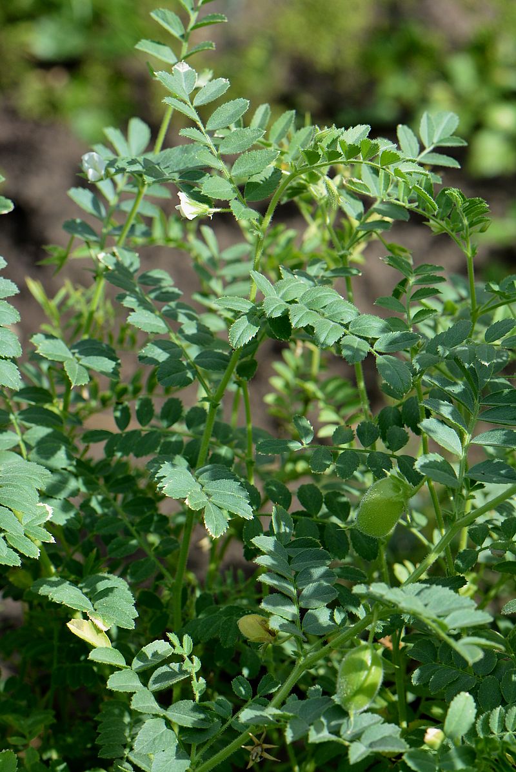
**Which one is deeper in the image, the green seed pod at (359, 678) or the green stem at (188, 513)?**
the green stem

